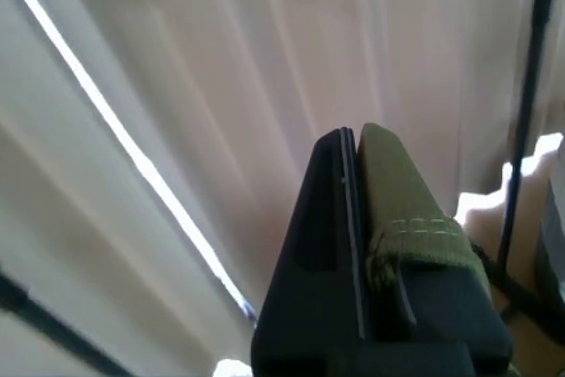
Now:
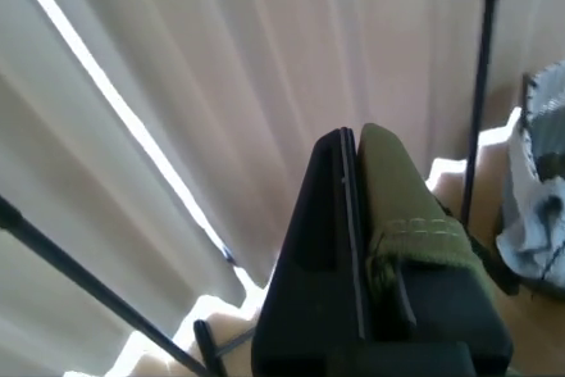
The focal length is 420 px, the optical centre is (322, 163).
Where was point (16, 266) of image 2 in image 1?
[15, 339]
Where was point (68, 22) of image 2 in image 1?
[82, 64]
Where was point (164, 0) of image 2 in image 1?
[186, 38]
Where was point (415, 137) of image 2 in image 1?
[442, 170]
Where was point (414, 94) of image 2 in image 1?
[443, 128]
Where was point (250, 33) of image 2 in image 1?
[277, 71]
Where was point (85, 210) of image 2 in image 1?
[94, 272]
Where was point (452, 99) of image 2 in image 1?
[481, 131]
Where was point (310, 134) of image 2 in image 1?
hidden
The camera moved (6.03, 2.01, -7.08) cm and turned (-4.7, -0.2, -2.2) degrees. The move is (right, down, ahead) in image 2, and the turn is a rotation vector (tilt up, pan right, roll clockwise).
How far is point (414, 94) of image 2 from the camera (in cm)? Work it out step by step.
Match in image 1: (443, 128)
Lens distortion: small
With the camera's turn undone = (443, 128) rotated by (4.7, 0.2, 2.2) degrees = (448, 98)
Disparity in x = 448 − 414 = 34 px
Pixels from centre = 448 − 322 = 126 px
Depth = (focal length × move right − pixels from centre × move ahead) ÷ disparity = (420 × 6.03 − 126 × (-7.08)) ÷ 34 = (2532.6 − (-892.08)) ÷ 34 = 3424.68 ÷ 34 = 100.7 cm
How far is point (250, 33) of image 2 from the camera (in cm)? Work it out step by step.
Match in image 1: (277, 71)
Lens distortion: small
With the camera's turn undone = (277, 71) rotated by (4.7, 0.2, 2.2) degrees = (282, 33)
Disparity in x = 282 − 250 = 32 px
Pixels from centre = 282 − 322 = -40 px
Depth = (focal length × move right − pixels from centre × move ahead) ÷ disparity = (420 × 6.03 − (-40) × (-7.08)) ÷ 32 = (2532.6 − 283.2) ÷ 32 = 2249.4 ÷ 32 = 70.3 cm
